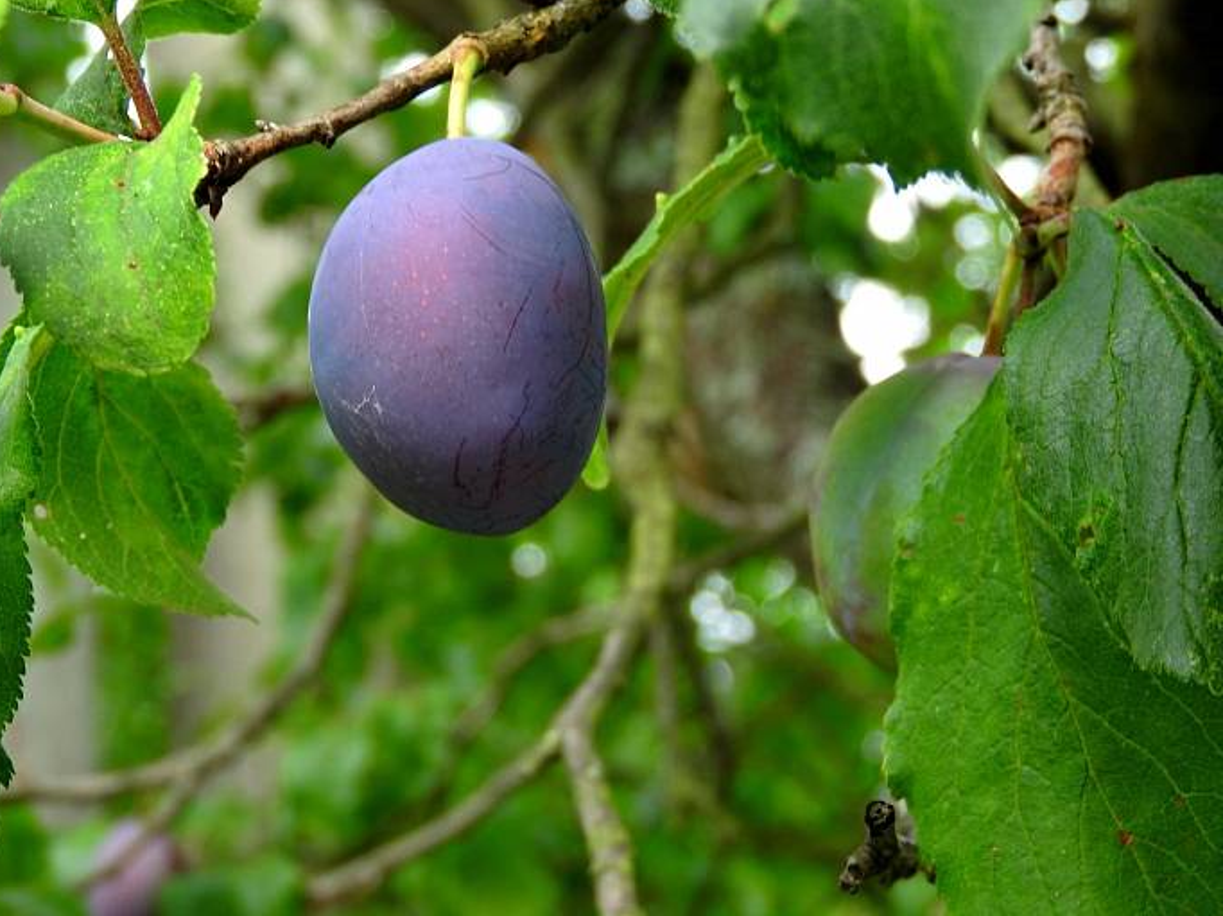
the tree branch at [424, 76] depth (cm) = 27
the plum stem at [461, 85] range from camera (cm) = 28
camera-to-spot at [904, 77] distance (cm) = 22
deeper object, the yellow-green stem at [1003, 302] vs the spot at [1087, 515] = yellow-green stem at [1003, 302]
